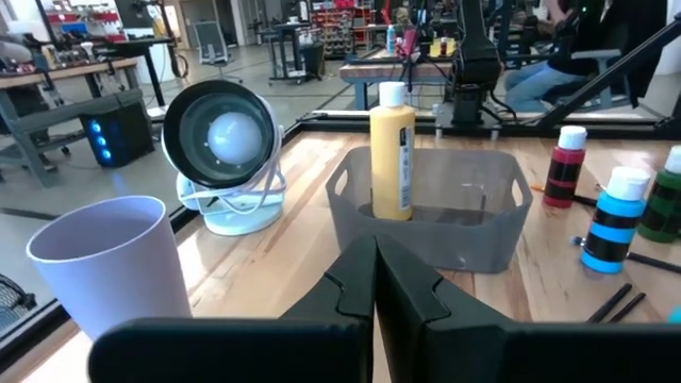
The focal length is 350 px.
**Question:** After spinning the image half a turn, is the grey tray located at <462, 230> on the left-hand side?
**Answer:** yes

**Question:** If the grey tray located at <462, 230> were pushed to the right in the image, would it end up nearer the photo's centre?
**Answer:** no

